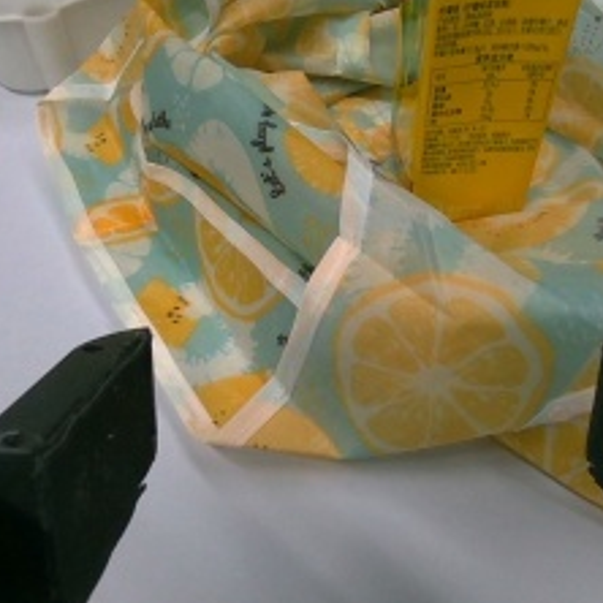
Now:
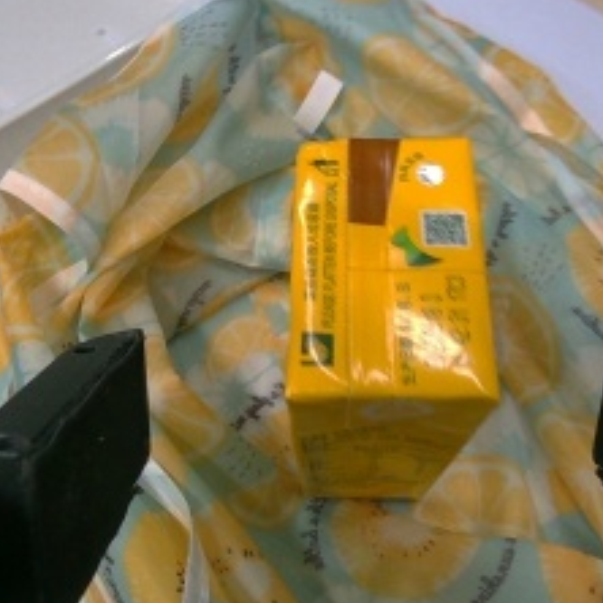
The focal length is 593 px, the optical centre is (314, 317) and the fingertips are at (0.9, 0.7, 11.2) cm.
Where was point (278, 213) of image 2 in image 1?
[354, 31]
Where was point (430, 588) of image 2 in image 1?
[552, 235]
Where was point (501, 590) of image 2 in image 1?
out of view
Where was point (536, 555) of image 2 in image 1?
out of view
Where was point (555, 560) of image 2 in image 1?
out of view
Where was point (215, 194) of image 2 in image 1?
[305, 11]
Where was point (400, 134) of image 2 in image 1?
out of view
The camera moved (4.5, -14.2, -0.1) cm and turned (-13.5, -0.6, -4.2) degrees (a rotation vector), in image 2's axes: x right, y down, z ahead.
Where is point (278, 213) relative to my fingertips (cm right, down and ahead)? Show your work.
In image 1: (354, 31)
Lens distortion: small
Corrected for the turn = (354, 31) rotated by (13.5, 0.6, 4.2) degrees = (397, -163)
Shift in y = -163 - 213 = -376 px
Pixels from centre = -163 - 317 = -480 px
Depth = (focal length * move down - pixels from centre * move ahead) / shift = (593 * (-14.2) - (-480) * (-0.1)) / (-376) = (-8420.6 - 48) / (-376) = -8468.6 / (-376) = 22.5 cm
Right of the camera = (x - centre x) * depth / focal length = (278 - 314) * 22.5 / 593 = -1.4 cm
Down from the camera = (y - centre y) * depth / focal length = (213 - 317) * 22.5 / 593 = -3.9 cm
From the fingertips = (right, down, depth) - fingertips = (-1.4, -3.9, 22.5) - (0.9, 0.7, 11.2) = (-2.3, -4.6, 11.3) cm
Between the fingers? no
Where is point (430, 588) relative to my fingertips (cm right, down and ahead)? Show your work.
In image 1: (552, 235)
Lens distortion: small
Corrected for the turn = (552, 235) rotated by (13.5, 0.6, 4.2) degrees = (585, 104)
Shift in y = 104 - 588 = -484 px
Pixels from centre = 104 - 317 = -213 px
Depth = (focal length * move down - pixels from centre * move ahead) / shift = (593 * (-14.2) - (-213) * (-0.1)) / (-484) = (-8420.6 - 21.3) / (-484) = -8441.9 / (-484) = 17.4 cm
Right of the camera = (x - centre x) * depth / focal length = (430 - 314) * 17.4 / 593 = 3.4 cm
Down from the camera = (y - centre y) * depth / focal length = (588 - 317) * 17.4 / 593 = 8.0 cm
From the fingertips = (right, down, depth) - fingertips = (3.4, 8.0, 17.4) - (0.9, 0.7, 11.2) = (2.5, 7.3, 6.2) cm
Between the fingers? no
